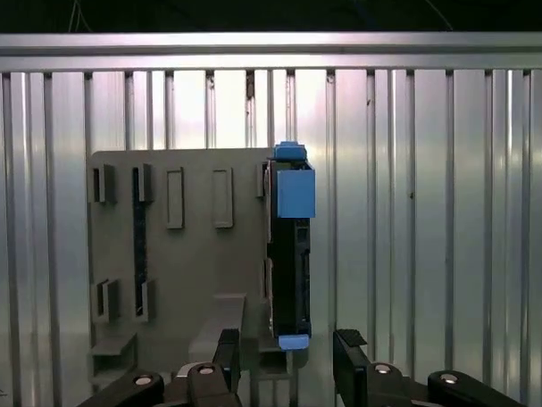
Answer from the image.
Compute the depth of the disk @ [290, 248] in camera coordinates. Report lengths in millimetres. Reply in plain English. Around 197 millimetres.
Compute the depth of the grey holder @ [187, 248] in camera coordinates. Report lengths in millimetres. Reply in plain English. Around 340 millimetres.
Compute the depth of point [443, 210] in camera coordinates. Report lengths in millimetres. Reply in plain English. Around 359 millimetres.
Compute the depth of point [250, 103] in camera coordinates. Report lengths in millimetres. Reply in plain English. Around 358 millimetres.
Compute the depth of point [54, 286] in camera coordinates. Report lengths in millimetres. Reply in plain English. Around 347 millimetres.
